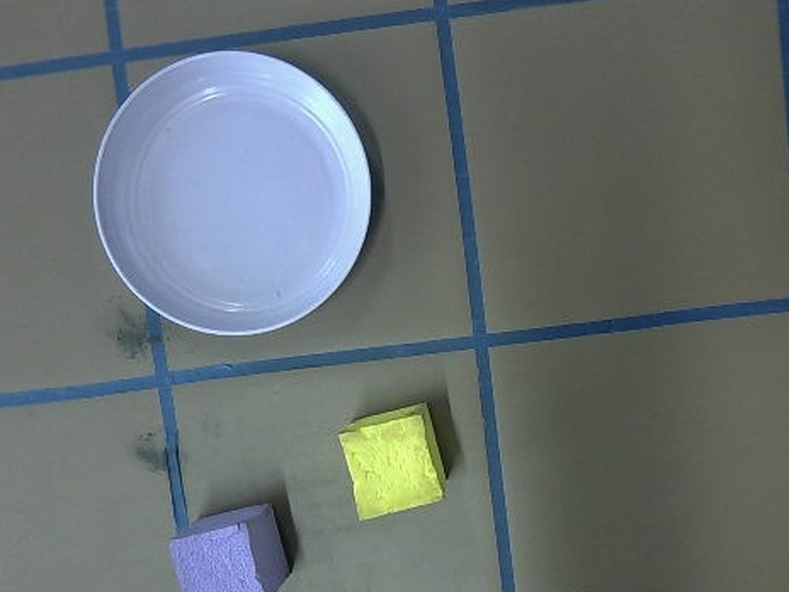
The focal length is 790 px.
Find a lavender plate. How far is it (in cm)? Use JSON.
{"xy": [232, 191], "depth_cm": 57.8}
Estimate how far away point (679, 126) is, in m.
0.568
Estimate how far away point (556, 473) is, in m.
0.587
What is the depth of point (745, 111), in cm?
56.6
